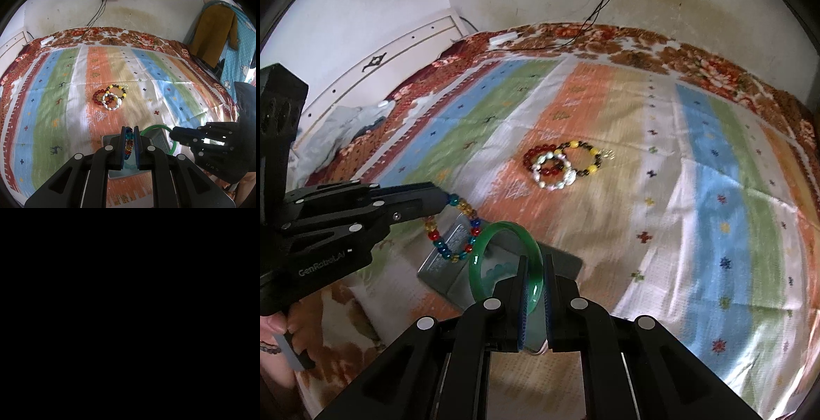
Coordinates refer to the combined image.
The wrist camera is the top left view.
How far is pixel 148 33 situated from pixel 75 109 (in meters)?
1.127

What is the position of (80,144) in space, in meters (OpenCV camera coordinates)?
(-0.125, 0.100, 0.216)

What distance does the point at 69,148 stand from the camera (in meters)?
0.199

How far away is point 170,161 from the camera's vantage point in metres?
0.066

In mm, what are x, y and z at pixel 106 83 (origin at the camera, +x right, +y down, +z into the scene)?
(-92, -87, 376)

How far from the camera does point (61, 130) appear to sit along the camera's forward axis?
8.59 inches

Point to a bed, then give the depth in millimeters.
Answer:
(47, 99), 261 millimeters

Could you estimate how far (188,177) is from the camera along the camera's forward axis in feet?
0.140

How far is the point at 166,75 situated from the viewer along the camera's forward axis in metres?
0.524

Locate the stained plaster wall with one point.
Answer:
(144, 19)

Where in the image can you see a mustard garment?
[209, 33]

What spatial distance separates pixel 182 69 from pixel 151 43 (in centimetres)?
42.5

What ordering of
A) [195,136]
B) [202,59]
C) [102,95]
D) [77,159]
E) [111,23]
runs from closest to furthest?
[77,159]
[195,136]
[102,95]
[111,23]
[202,59]

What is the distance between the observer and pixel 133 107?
33.6 cm

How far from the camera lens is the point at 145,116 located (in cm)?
32.3

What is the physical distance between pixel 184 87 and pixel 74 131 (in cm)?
58.1

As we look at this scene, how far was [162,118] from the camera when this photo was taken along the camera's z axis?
327 mm

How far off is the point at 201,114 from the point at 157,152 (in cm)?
47.7

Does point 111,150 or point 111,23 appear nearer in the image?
point 111,150

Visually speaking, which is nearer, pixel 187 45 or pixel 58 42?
pixel 58 42
